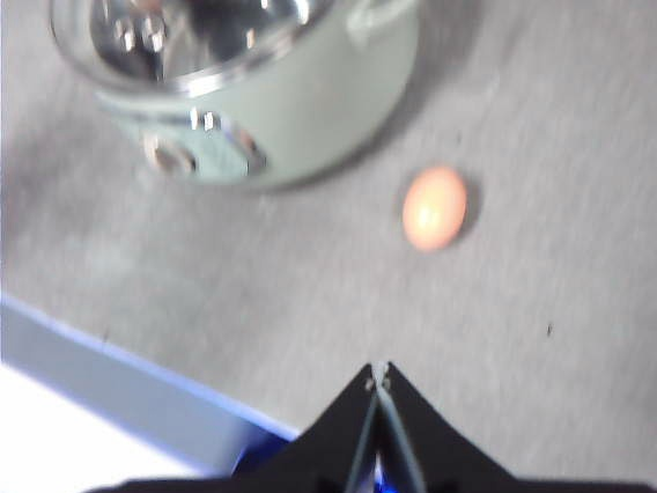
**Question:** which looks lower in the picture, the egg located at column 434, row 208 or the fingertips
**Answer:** The fingertips.

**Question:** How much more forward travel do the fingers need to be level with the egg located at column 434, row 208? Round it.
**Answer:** 23 centimetres.

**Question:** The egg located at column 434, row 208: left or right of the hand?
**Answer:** Right.

